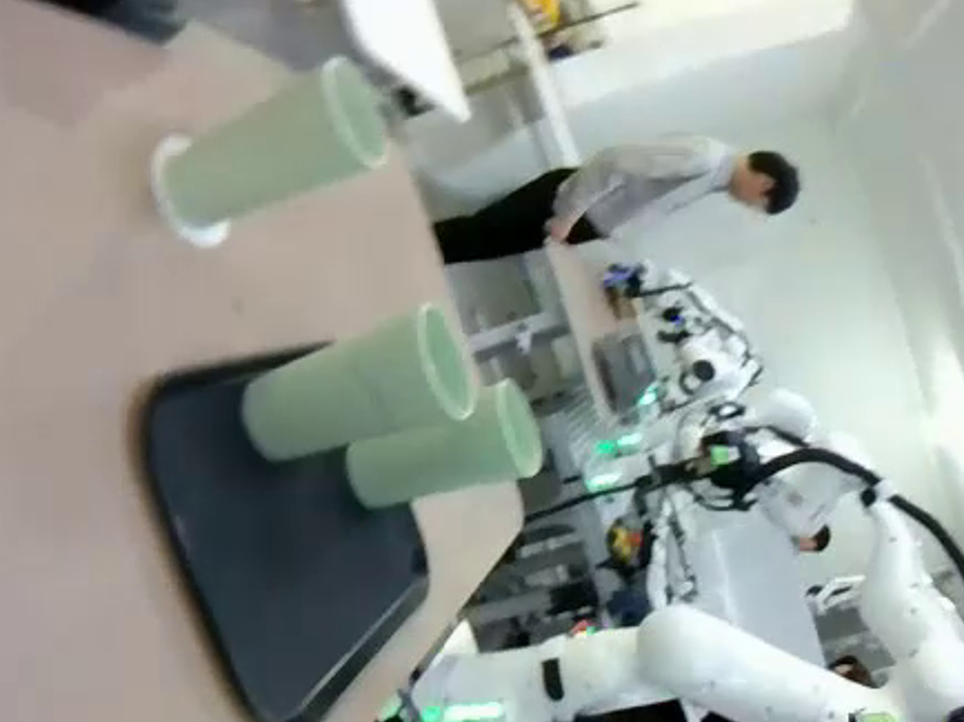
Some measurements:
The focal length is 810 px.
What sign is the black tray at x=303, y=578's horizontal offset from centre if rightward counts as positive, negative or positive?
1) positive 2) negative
2
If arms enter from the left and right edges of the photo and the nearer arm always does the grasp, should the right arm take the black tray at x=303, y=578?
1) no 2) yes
1
